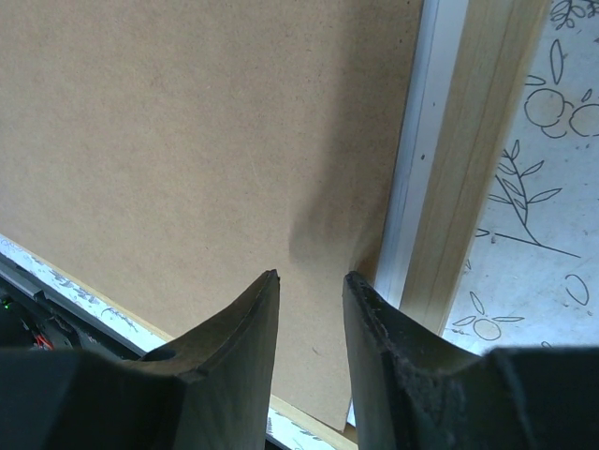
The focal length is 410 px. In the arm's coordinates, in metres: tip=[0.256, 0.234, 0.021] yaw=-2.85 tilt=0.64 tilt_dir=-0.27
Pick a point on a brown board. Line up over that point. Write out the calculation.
Brown board: at (161, 136)
Going straight down, the gripper lands at: (323, 266)
Error right in the image ≈ -0.077 m
Error up in the image ≈ 0.039 m
Image right, in the arm's axes = (cos(yaw), sin(yaw)) = (cos(-2.85), sin(-2.85)) = (-0.958, -0.287)
Image up, in the arm's axes = (-sin(yaw), cos(yaw)) = (0.287, -0.958)
Move = error right × image right + error up × image up = -0.077 × (-0.958, -0.287) + 0.039 × (0.287, -0.958) = (0.085, -0.015) m
Target = tip + move = (0.256, 0.234) + (0.085, -0.015) = (0.341, 0.219) m
Distance to move = √(0.085² + (-0.015)²) = 0.086 m
Already lined up (within 0.02 m)? 0.086 ≥ 0.02, so no
